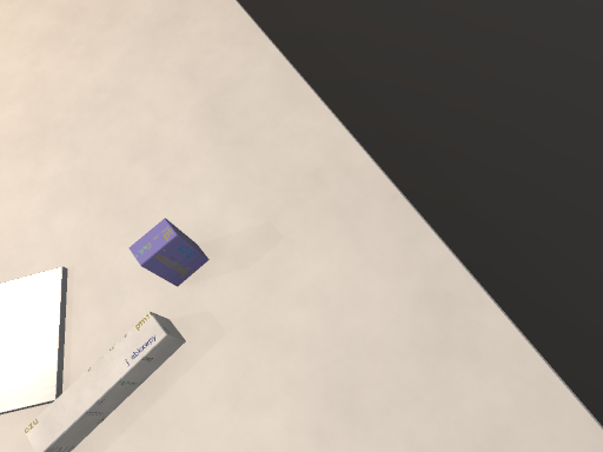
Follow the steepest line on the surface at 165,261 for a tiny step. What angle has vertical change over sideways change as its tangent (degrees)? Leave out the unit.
90

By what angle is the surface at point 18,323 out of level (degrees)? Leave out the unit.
0

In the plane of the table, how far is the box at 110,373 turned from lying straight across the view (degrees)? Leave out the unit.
43

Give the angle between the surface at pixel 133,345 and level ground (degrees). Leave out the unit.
0

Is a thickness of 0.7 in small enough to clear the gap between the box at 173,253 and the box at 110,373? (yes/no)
yes

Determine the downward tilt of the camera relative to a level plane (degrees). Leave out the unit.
64

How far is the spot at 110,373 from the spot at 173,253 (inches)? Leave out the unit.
4.5

